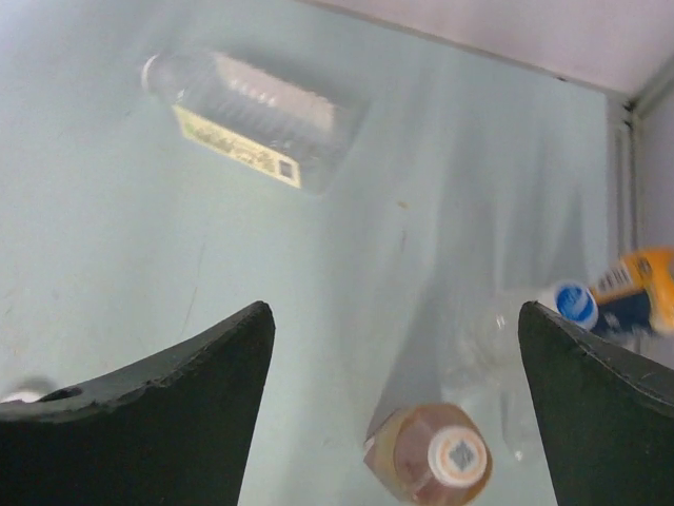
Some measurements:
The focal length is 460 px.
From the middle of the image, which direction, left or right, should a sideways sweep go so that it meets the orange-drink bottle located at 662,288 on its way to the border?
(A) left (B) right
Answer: B
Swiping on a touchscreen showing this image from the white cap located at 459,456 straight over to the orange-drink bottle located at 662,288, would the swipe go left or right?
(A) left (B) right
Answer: B
